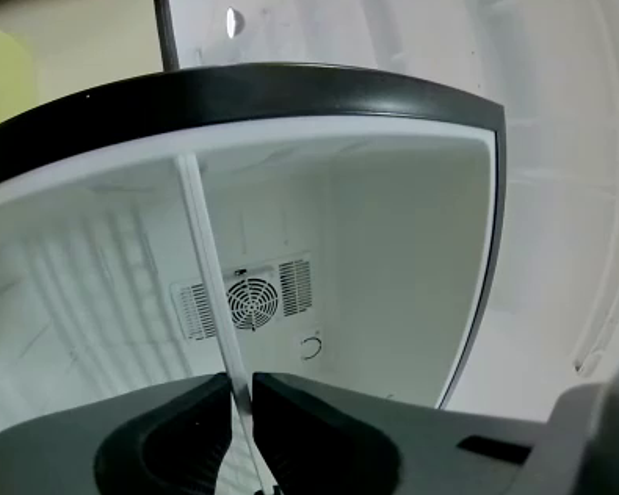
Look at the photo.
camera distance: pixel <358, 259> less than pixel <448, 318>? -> No
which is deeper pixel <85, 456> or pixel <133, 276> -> Pixel <133, 276>
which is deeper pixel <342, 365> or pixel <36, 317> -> Pixel <342, 365>
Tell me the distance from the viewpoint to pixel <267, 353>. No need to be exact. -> Approx. 34 cm
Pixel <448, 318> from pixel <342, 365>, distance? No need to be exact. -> Approx. 24 cm
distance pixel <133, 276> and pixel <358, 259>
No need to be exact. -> Approx. 28 cm
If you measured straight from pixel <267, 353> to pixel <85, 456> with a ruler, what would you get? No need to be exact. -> Approx. 34 cm
